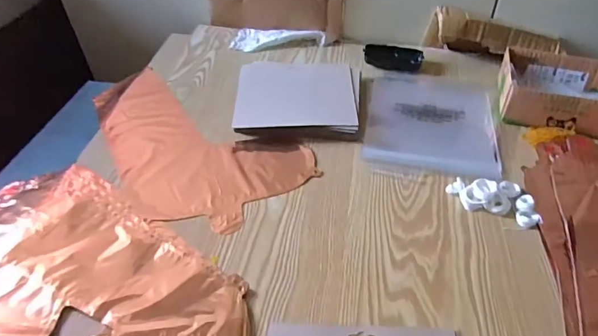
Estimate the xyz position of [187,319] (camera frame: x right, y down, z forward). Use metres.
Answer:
(-0.116, 0.158, 0.475)

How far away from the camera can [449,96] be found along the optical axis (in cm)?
72.4

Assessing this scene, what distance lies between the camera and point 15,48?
3.919 feet

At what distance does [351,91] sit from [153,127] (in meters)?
0.330

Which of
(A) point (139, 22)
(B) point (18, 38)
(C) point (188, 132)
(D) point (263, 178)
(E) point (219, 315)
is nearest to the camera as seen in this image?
(E) point (219, 315)

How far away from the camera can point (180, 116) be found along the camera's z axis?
2.344 feet

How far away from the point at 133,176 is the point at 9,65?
847mm

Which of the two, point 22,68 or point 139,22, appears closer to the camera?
point 139,22

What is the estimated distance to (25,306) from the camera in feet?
1.621

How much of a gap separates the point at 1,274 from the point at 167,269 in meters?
0.184

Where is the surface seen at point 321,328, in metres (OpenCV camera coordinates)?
(0.025, 0.166, 0.465)

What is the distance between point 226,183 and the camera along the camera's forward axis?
24.09 inches

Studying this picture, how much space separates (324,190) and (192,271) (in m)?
0.198

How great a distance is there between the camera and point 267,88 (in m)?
0.722

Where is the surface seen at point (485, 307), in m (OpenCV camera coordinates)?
(0.207, 0.152, 0.477)

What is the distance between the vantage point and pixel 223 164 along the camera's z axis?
2.088 ft

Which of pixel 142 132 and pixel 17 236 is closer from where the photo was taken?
pixel 17 236

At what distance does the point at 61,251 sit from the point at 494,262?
20.57 inches

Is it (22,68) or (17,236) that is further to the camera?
(22,68)

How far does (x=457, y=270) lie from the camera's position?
508mm

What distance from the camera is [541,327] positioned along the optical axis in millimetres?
457

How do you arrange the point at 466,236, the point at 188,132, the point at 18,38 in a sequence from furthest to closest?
1. the point at 18,38
2. the point at 188,132
3. the point at 466,236

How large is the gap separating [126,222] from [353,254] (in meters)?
0.289
